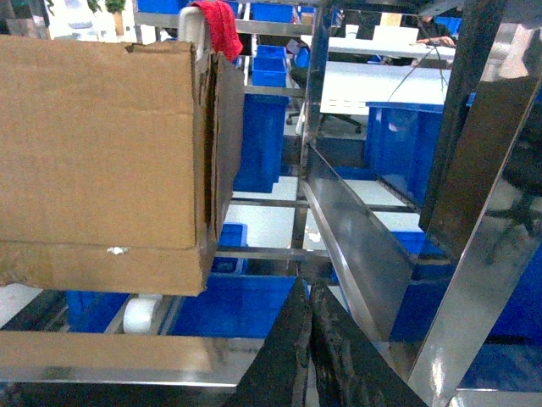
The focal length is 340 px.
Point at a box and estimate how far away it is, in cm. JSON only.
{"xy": [119, 167], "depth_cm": 24.8}
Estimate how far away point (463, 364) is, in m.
0.22
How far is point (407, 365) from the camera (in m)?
0.23
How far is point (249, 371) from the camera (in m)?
0.07
